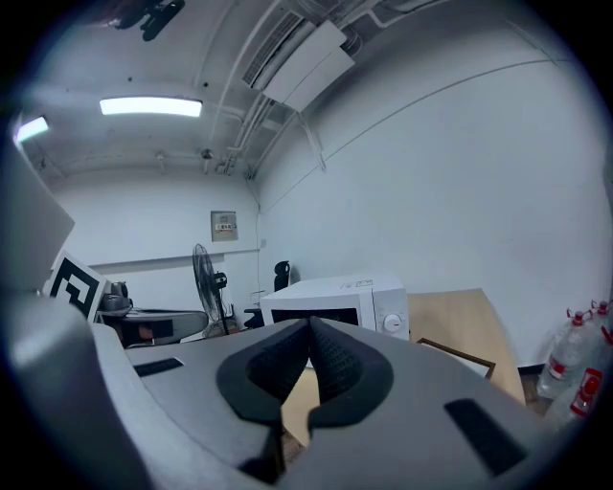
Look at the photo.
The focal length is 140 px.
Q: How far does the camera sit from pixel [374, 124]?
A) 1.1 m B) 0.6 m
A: A) 1.1 m
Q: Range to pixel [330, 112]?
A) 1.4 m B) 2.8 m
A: A) 1.4 m
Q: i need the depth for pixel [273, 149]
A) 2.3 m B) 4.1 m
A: A) 2.3 m
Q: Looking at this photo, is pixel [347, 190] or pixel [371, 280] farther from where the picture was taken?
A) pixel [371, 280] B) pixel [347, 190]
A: B) pixel [347, 190]
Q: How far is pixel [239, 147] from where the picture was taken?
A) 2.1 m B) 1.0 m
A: A) 2.1 m
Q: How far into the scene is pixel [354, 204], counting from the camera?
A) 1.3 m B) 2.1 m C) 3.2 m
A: A) 1.3 m
